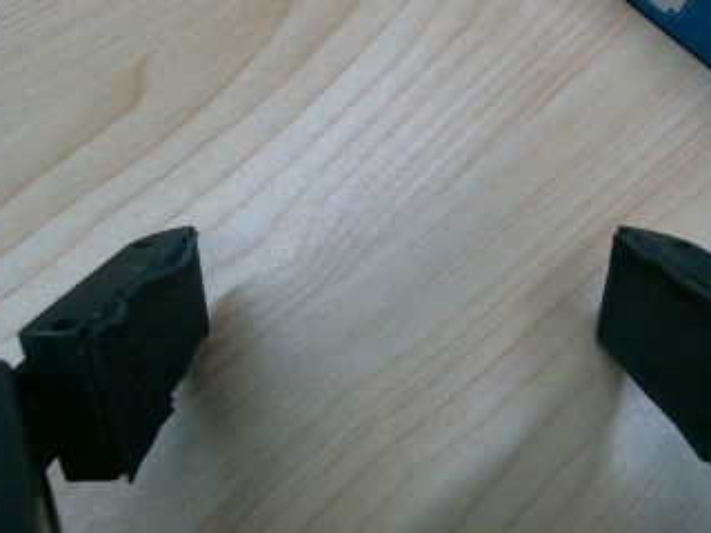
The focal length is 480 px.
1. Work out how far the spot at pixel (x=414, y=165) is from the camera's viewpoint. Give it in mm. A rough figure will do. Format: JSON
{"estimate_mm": 117}
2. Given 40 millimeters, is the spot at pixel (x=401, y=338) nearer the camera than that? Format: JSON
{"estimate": false}
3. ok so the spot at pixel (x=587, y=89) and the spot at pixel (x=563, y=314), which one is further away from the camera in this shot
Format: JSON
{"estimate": "spot at pixel (x=587, y=89)"}
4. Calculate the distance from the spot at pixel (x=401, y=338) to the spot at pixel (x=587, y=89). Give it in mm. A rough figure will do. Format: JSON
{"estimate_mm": 85}
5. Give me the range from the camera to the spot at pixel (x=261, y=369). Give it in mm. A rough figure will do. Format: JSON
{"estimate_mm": 97}
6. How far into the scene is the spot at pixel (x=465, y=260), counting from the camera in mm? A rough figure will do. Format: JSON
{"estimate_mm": 106}
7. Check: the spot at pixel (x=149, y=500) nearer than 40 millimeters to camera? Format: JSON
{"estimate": false}
